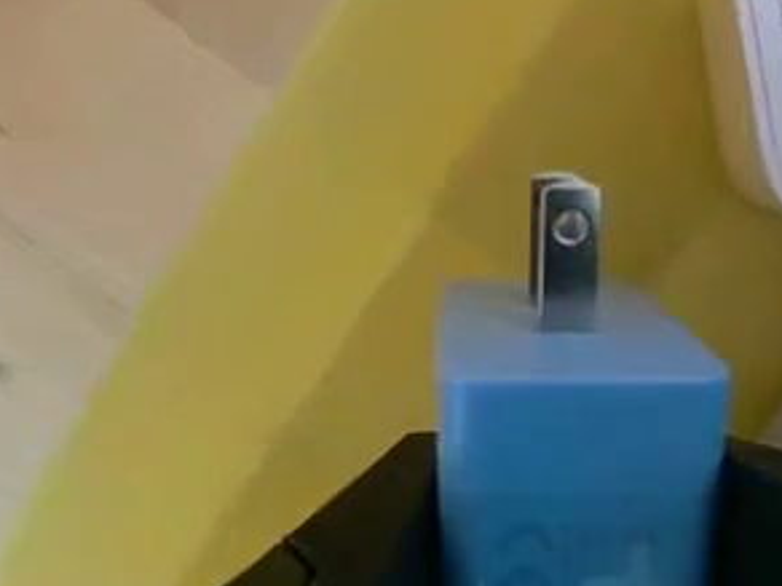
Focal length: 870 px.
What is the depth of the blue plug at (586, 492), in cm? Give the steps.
Actual span ≈ 2.6 cm
Edges: (440, 492), (713, 492)
Span in pixels = 713 − 440 = 273 px
Depth = focal length × actual span / span in pixels = 870 × 2.6 / 273 = 8.3 cm
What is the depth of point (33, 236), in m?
0.155
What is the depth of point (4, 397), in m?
0.162
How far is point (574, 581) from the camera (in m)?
0.084
